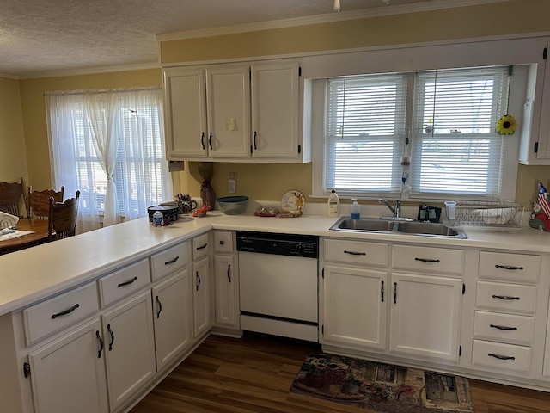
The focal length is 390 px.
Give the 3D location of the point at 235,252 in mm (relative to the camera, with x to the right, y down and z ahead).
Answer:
(-293, 345, 2949)

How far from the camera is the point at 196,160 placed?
333 centimetres

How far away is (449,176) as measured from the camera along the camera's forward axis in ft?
9.65

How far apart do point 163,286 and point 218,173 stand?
1.40 meters

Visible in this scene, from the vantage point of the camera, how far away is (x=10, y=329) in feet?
5.06

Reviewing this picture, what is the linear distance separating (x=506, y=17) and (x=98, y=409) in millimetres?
3300

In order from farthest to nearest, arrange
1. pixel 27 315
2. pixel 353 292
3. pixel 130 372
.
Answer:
pixel 353 292 > pixel 130 372 > pixel 27 315

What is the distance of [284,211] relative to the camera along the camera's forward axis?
327 centimetres

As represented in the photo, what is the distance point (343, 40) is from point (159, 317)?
2.29m

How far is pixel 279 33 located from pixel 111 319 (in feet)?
7.62

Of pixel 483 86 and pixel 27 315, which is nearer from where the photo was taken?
pixel 27 315

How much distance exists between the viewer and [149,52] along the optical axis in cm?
385

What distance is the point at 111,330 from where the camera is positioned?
2033 mm

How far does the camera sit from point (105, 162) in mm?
4691

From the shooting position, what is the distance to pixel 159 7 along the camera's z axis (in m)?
2.64

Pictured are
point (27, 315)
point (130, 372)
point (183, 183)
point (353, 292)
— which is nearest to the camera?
point (27, 315)

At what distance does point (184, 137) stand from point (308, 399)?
2215mm

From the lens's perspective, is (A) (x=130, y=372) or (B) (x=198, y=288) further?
(B) (x=198, y=288)

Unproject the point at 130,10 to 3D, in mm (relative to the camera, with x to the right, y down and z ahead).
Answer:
(-991, -1338, 2693)

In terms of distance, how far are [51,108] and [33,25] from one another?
83.4 inches

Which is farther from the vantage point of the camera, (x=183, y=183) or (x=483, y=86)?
(x=183, y=183)

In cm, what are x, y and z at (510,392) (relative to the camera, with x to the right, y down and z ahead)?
(142, 112, 238)

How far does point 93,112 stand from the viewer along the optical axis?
4633mm
